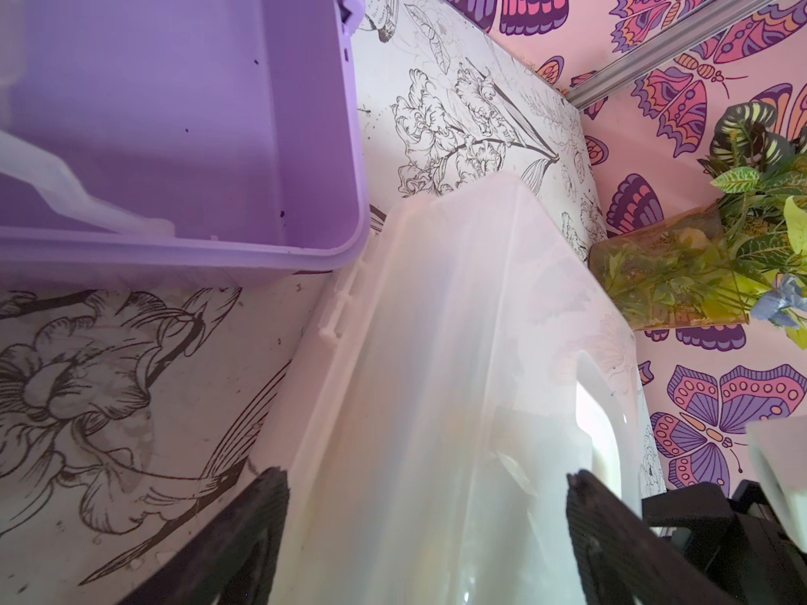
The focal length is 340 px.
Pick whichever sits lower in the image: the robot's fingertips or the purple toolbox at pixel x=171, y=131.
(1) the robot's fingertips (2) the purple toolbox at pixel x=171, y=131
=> (1)
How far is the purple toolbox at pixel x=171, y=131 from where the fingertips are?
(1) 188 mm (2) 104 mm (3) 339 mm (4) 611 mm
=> (1)
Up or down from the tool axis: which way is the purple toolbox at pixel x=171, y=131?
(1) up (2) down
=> (1)
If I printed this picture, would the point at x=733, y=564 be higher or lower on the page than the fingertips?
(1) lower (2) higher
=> (1)
